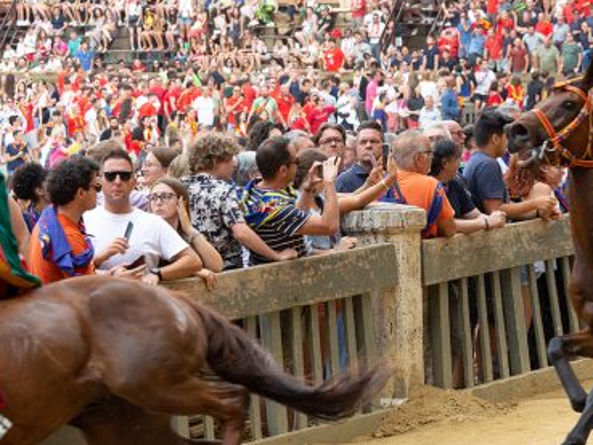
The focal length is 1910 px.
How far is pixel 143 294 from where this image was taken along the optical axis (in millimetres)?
8112

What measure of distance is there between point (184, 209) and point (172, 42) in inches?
1631

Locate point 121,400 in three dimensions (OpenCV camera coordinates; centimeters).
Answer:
(-75, 77, 826)

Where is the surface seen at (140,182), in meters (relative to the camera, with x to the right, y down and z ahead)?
(-1.20, -0.31, 14.82)

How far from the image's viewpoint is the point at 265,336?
10690 millimetres

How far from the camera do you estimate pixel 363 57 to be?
4467 cm

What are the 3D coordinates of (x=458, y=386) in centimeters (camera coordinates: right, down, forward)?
(106, 107, 1242)

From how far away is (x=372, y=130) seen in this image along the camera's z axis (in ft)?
43.9

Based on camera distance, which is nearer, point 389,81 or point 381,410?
point 381,410

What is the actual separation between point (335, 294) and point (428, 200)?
1.20 m

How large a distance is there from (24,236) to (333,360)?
95.5 inches

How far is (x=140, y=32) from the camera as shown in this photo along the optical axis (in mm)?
51617

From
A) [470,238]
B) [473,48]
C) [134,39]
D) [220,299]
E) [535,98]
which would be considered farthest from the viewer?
[134,39]

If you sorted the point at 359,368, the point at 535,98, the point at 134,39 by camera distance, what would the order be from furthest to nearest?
the point at 134,39
the point at 535,98
the point at 359,368

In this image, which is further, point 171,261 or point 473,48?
point 473,48

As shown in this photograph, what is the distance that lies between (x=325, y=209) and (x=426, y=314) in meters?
1.48

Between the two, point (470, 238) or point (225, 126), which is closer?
point (470, 238)

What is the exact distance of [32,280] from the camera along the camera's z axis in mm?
8090

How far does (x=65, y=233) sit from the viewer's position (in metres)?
9.34

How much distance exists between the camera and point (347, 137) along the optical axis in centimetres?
1558

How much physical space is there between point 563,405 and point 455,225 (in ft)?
4.54

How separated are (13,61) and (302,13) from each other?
8.20 m

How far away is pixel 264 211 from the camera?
10.9 m
